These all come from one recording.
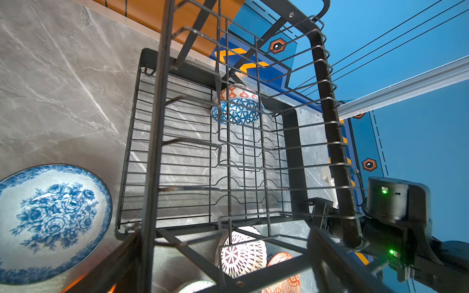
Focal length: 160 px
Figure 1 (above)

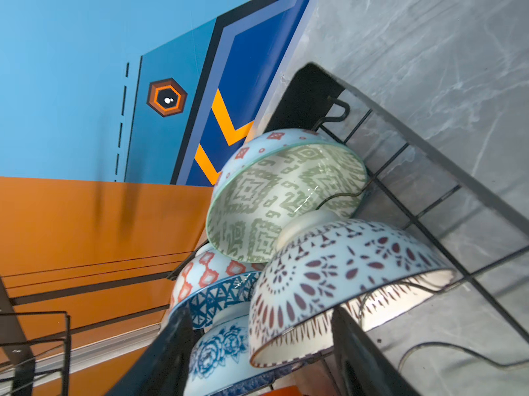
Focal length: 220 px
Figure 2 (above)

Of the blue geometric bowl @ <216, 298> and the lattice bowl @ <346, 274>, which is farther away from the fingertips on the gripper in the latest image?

The blue geometric bowl

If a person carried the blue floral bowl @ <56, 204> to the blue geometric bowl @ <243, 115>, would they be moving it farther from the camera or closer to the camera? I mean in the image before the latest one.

Farther

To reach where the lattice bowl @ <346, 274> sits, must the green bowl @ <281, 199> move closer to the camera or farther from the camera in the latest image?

Closer

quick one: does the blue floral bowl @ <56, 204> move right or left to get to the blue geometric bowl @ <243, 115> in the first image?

Right

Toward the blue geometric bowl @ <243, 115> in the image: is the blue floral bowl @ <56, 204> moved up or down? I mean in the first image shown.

Up

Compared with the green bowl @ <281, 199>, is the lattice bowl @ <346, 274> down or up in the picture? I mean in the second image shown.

Down

